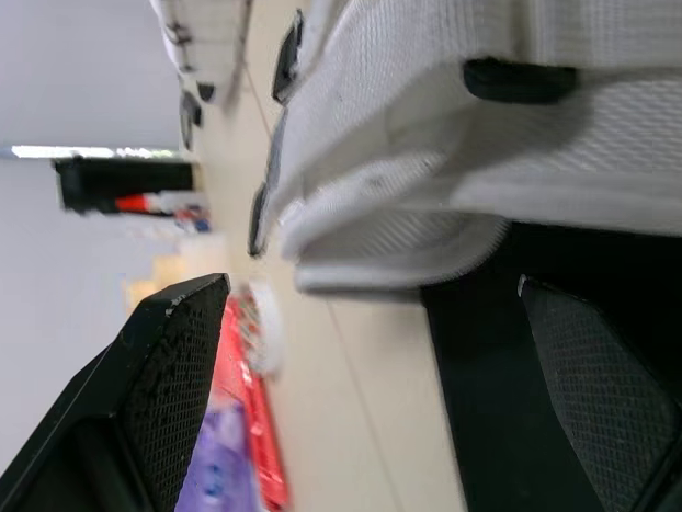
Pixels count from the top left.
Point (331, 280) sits 104 millimeters from the camera.
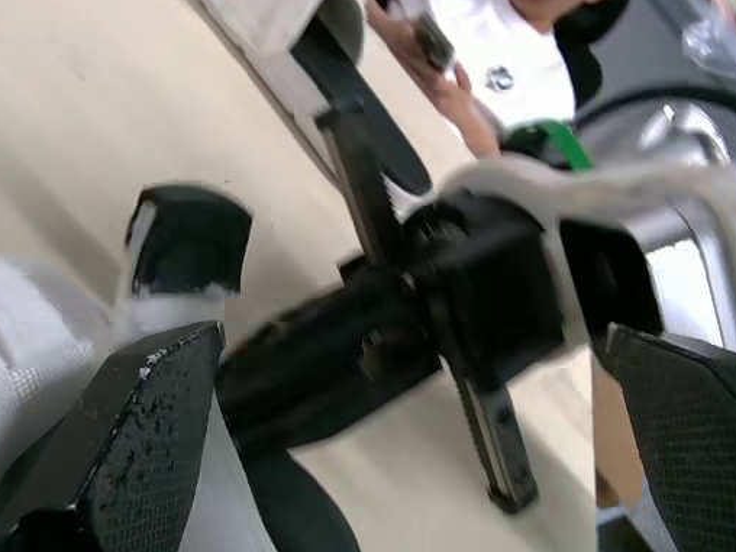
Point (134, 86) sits 238 millimeters from the camera.
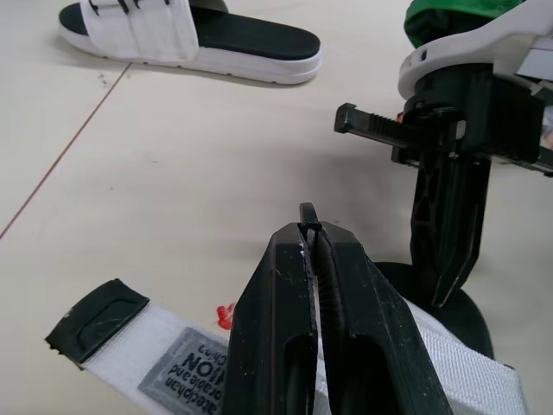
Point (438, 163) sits 161 millimeters from the camera.
